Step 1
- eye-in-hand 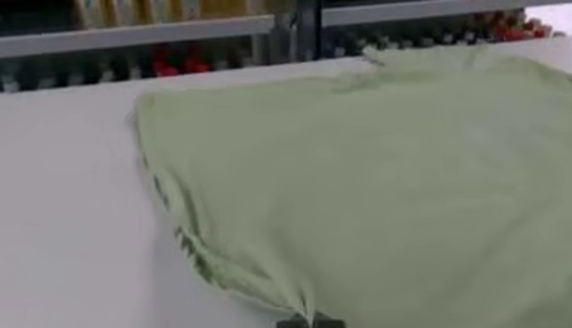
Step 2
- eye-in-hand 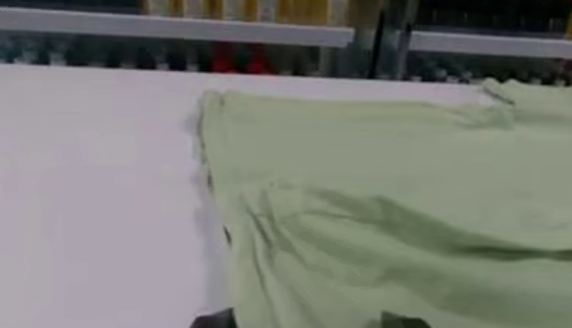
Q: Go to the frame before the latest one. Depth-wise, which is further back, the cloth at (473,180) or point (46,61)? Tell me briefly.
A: Point (46,61), I'd say.
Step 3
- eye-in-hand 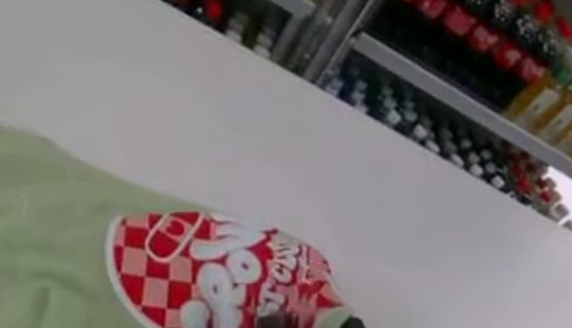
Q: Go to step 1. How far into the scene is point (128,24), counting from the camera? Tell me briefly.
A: Estimated at 110.3 cm.
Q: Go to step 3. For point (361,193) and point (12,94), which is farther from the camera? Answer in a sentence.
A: The more distant is point (361,193).
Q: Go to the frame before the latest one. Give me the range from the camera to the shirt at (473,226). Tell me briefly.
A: Depth: 31.3 cm.
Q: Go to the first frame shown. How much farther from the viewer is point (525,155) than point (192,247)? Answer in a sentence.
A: Point (525,155) is farther by 12.0 cm.
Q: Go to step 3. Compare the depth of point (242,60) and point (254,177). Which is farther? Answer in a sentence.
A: Point (242,60) sits farther back.
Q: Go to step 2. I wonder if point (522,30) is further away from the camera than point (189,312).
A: Yes.
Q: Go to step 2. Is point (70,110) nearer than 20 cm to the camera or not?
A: No.
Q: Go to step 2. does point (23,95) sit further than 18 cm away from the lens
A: Yes.
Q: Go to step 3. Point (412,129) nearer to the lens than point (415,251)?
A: No.
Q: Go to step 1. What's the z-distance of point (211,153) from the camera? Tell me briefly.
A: Roughly 47.1 cm from the viewpoint.
